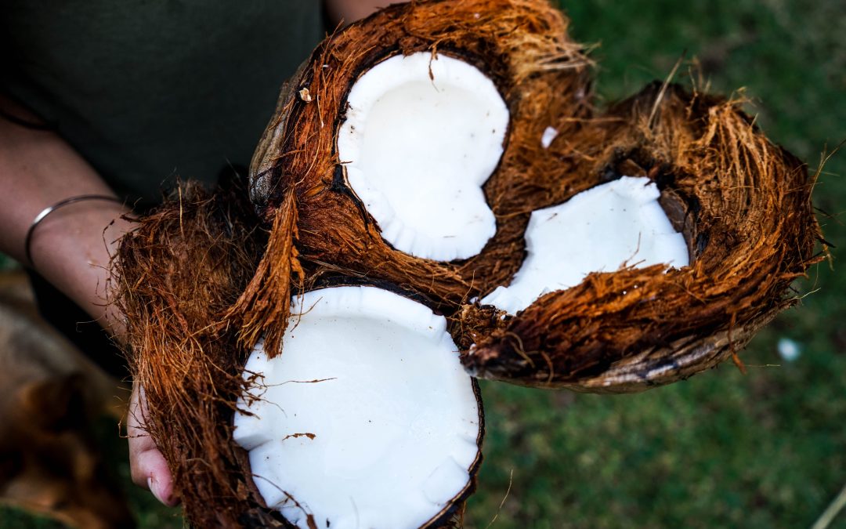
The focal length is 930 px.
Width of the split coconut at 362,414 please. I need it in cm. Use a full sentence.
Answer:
The physical width of the split coconut at 362,414 comes out to 10.9 cm.
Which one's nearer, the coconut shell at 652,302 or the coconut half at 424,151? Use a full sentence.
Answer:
Of the coconut shell at 652,302 and the coconut half at 424,151, nearest the camera position is the coconut shell.
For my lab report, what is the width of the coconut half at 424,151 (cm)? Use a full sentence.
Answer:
The coconut half at 424,151 is approximately 8.2 cm in width.
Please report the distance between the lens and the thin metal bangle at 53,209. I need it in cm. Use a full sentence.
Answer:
The z-distance from the camera to the thin metal bangle at 53,209 is 48.5 cm.
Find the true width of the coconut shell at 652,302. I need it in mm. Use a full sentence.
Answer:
The width of the coconut shell at 652,302 is 156 mm.
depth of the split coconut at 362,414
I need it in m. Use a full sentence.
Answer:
The split coconut at 362,414 sits 0.440 m from the camera.
